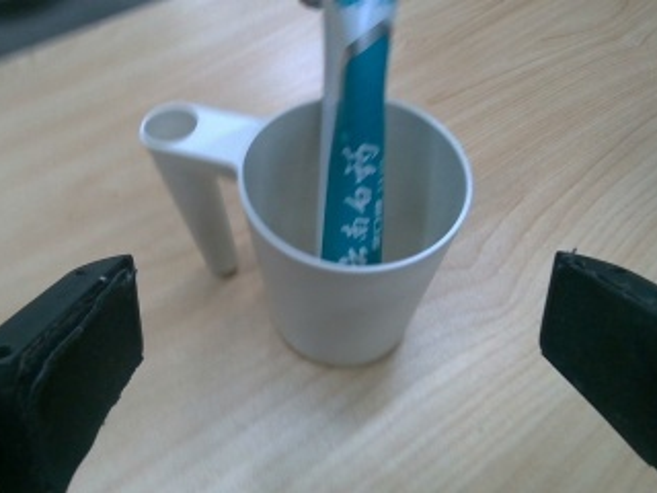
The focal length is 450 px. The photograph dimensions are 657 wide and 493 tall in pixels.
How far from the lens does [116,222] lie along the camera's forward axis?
0.823 ft

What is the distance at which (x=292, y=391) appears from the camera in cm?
20.2

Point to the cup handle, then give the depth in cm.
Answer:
(194, 179), 16.5 cm

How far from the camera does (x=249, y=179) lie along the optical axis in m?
0.148

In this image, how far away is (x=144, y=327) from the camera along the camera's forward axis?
0.217 metres

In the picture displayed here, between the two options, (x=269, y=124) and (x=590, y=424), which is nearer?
(x=269, y=124)

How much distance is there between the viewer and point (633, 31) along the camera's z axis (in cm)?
35.1

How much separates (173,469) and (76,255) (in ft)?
0.425

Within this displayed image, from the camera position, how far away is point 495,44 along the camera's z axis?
1.126 ft

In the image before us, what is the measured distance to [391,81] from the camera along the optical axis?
12.61 inches

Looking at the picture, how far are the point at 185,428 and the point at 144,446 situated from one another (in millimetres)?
19

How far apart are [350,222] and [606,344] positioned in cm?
8.3

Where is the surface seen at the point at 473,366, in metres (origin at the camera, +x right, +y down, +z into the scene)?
(0.066, 0.055, 0.209)

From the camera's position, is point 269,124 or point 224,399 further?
point 224,399

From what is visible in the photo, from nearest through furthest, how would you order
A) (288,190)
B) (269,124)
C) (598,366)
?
(598,366), (269,124), (288,190)

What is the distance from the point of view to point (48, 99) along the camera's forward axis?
0.308 m

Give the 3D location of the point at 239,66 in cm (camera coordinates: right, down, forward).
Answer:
(-6.7, -13.5, 32.9)

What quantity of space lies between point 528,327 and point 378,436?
9.0 centimetres
